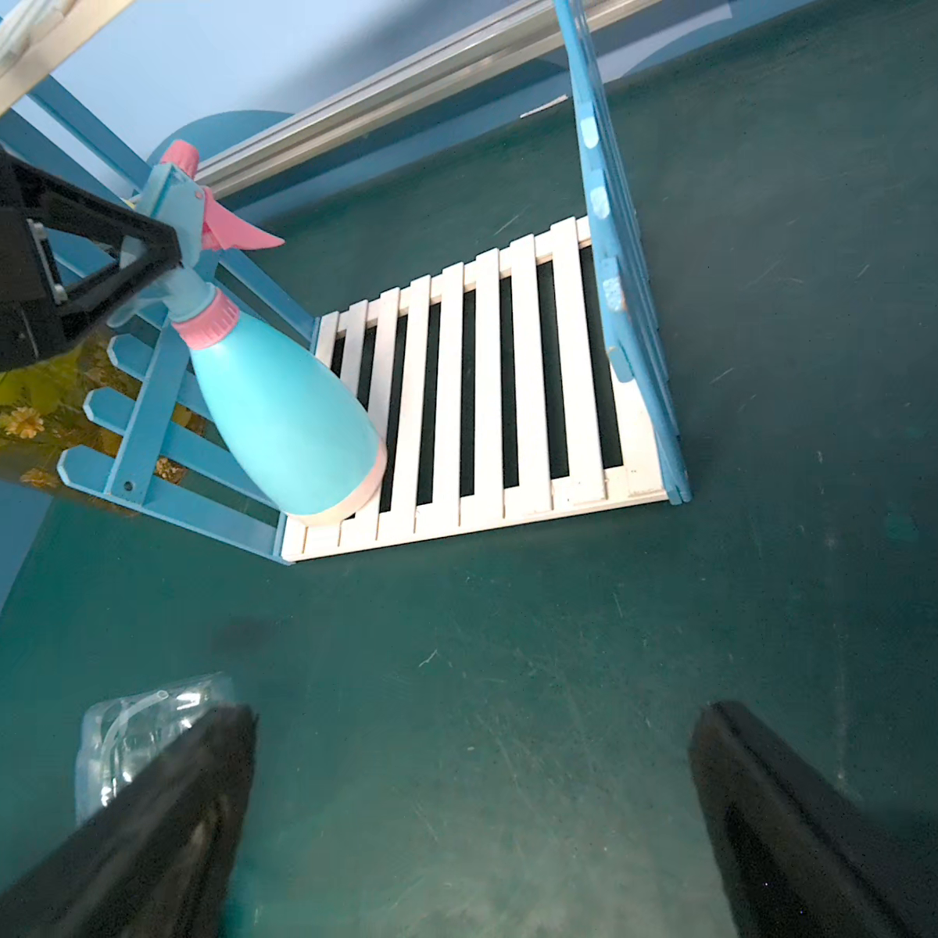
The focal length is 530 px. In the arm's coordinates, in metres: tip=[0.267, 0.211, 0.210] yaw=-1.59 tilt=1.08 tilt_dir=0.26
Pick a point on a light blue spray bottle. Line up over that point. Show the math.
Light blue spray bottle: pixel (285, 413)
Spot straight below the gripper: (659, 771)
Offset right in the image ≈ -0.162 m
Offset up in the image ≈ 0.170 m
Image right, in the arm's axes = (cos(yaw), sin(yaw)) = (cos(-1.59), sin(-1.59)) = (-0.019, -1.000)
Image up, in the arm's axes = (-sin(yaw), cos(yaw)) = (1.000, -0.019)
Move = offset right × image right + offset up × image up = -0.162 × (-0.019, -1.000) + 0.170 × (1.000, -0.019) = (0.173, 0.159) m
New position = tip + move = (0.267, 0.211) + (0.173, 0.159) = (0.440, 0.370) m
Length of the move = √(0.173² + 0.159²) = 0.235 m
Lined up already (within 0.02 m)? 0.235 ≥ 0.02, so no
